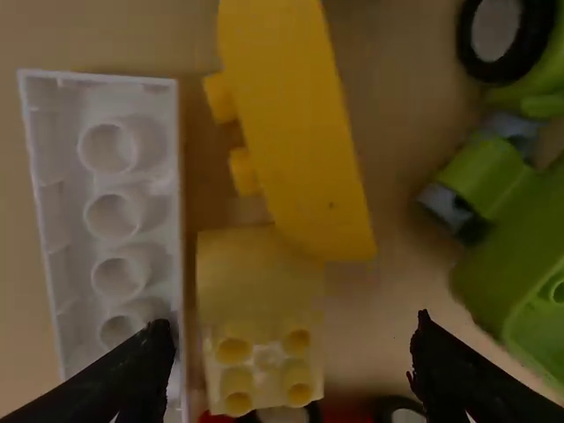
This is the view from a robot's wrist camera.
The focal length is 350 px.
Q: How far is the green vehicle beyond where the jaws currently end, along the gripper axis?
A: 1.6 cm.
Q: What is the Euclidean distance from the gripper fingertips to the pale yellow block at pixel (259, 284)?
A: 2.0 cm.
Q: The green vehicle sits on which side of the fingers, left or right?
A: Right.
